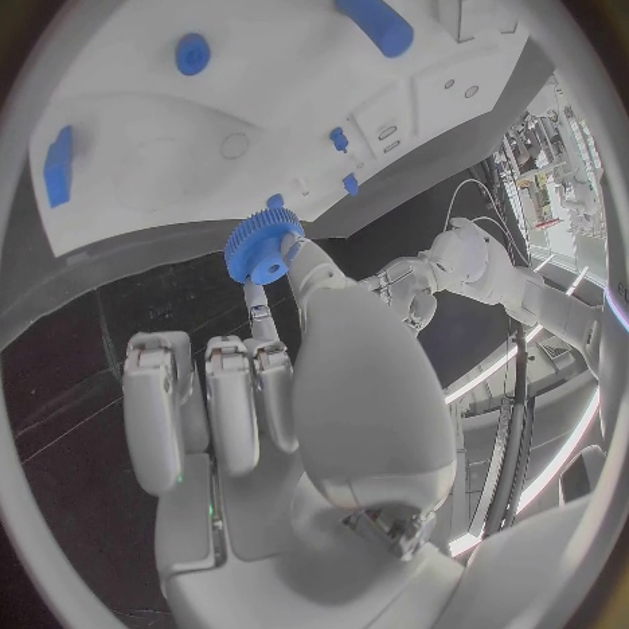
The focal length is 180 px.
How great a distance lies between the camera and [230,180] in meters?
0.147

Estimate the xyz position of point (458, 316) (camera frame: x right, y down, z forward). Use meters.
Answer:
(0.930, 0.008, 0.956)

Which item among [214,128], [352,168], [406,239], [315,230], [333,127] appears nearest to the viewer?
[214,128]

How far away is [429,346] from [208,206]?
124.7cm

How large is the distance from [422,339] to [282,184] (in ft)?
3.707

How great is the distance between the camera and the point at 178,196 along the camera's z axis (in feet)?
0.395

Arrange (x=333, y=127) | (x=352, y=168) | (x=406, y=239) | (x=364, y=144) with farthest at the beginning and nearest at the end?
(x=406, y=239)
(x=352, y=168)
(x=364, y=144)
(x=333, y=127)

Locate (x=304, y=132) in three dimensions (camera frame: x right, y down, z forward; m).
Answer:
(-0.009, -0.135, 0.136)

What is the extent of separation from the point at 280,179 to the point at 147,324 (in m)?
0.619

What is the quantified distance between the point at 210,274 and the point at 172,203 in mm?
595

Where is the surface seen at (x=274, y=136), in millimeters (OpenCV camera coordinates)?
(-33, -122, 125)

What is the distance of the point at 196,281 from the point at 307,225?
48.5 cm

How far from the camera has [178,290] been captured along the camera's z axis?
55.2cm

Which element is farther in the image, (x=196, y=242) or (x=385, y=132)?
(x=196, y=242)

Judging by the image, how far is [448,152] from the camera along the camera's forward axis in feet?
0.919

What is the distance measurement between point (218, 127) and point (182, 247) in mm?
166

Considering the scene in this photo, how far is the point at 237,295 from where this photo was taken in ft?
2.324

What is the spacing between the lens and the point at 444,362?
1.038m

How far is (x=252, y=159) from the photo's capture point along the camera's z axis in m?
0.137

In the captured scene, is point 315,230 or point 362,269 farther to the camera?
point 362,269

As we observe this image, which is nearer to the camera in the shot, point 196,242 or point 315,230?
point 196,242

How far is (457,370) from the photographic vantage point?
1.035 m

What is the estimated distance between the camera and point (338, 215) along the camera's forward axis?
44.7 cm
